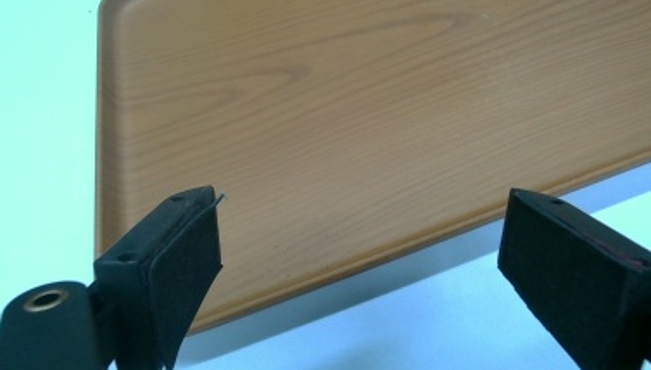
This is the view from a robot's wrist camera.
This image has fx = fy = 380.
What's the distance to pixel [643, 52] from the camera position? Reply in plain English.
From where the picture was taken, pixel [643, 52] is about 191mm away.
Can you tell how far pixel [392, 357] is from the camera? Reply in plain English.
The camera is separated from pixel [392, 357] by 134mm.
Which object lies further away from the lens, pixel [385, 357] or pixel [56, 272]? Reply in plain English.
Between pixel [56, 272] and pixel [385, 357], the one that lies farther from the camera is pixel [56, 272].
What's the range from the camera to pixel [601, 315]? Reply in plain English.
In this image, the depth of pixel [601, 315] is roughly 69mm.
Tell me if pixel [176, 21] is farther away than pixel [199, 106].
yep
